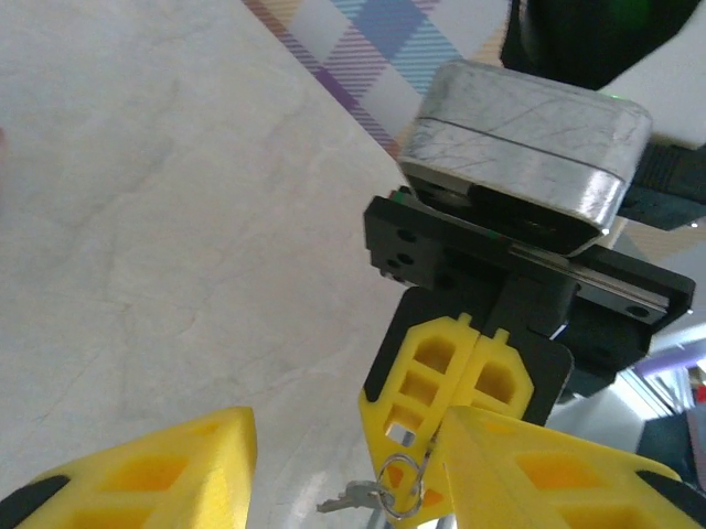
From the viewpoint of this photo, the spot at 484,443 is 0.072 m away.
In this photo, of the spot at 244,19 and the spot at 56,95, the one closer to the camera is the spot at 56,95.
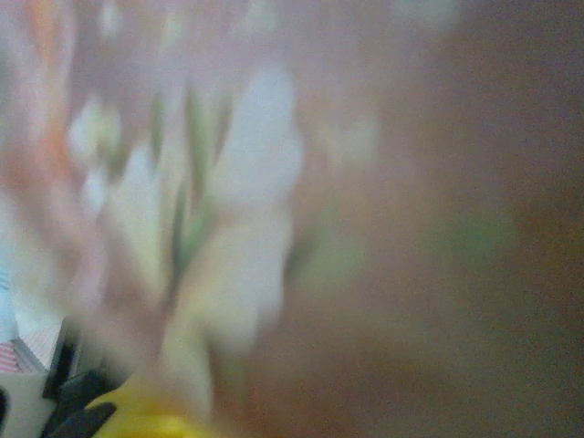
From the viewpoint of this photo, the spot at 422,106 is 0.104 m away.
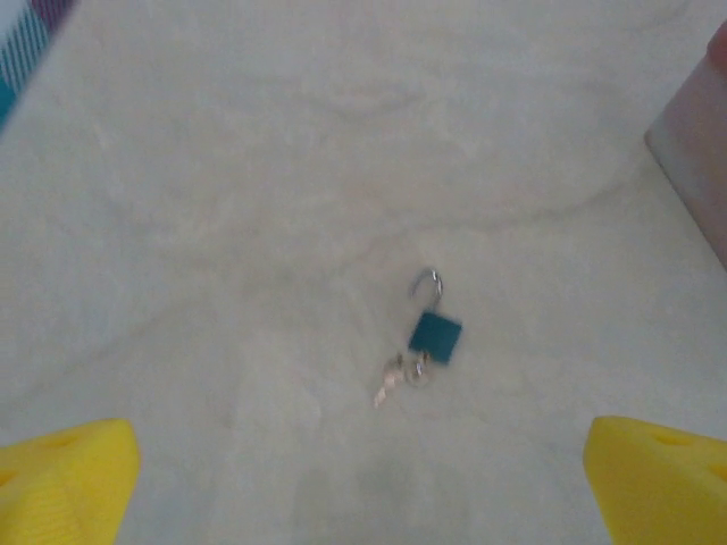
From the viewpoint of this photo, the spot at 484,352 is 0.258 m away.
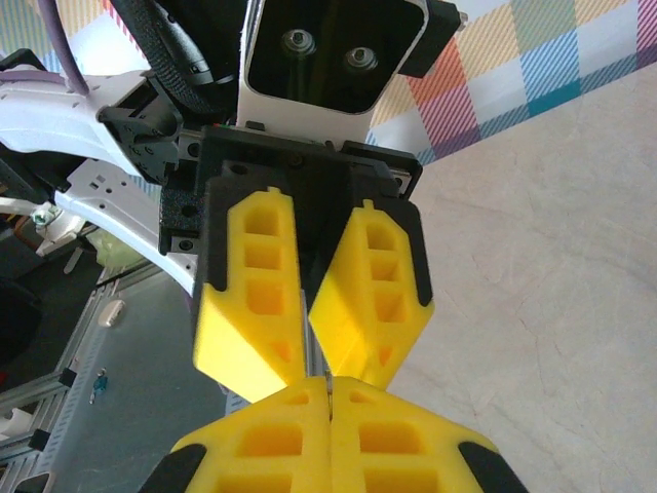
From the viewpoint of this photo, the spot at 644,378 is 0.349 m away.
